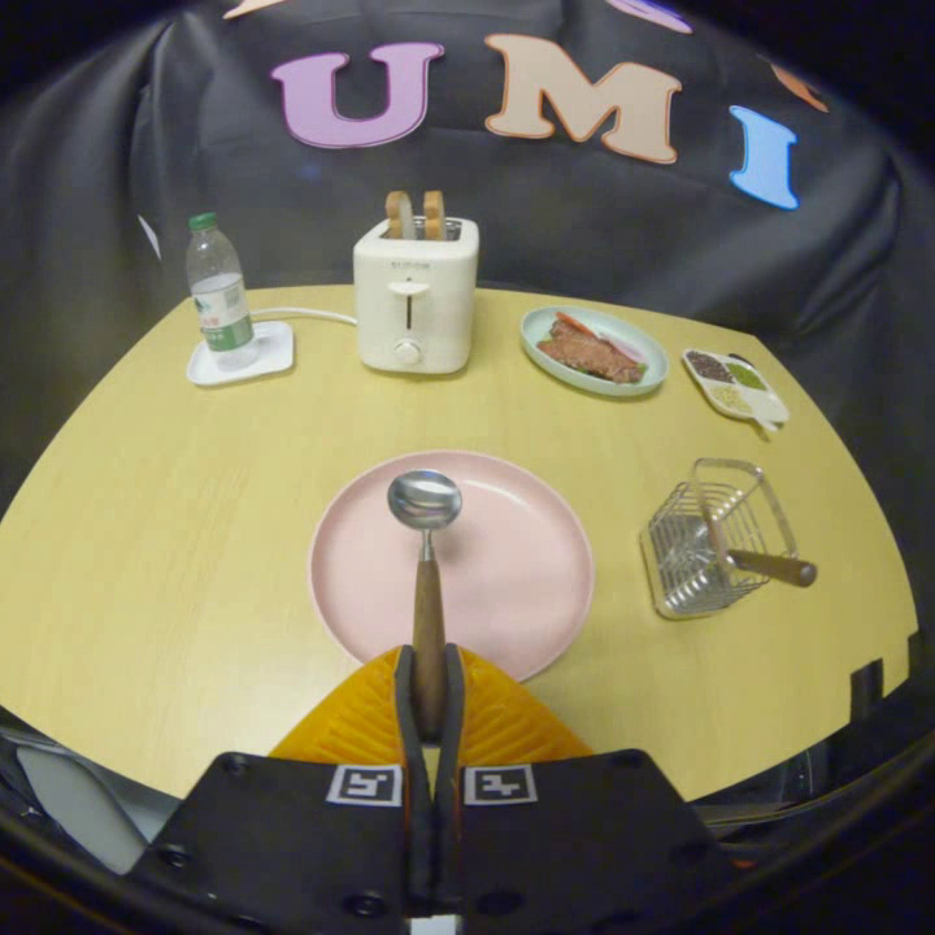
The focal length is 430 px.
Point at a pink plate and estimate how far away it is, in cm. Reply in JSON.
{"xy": [514, 556], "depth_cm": 31.7}
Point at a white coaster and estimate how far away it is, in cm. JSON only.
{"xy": [273, 333], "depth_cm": 50.8}
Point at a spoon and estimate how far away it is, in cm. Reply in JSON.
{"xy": [422, 495], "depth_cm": 24.8}
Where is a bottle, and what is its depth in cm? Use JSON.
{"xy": [209, 264], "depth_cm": 34.2}
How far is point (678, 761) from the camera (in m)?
0.204
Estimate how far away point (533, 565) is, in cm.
31.1
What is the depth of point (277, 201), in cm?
55.3
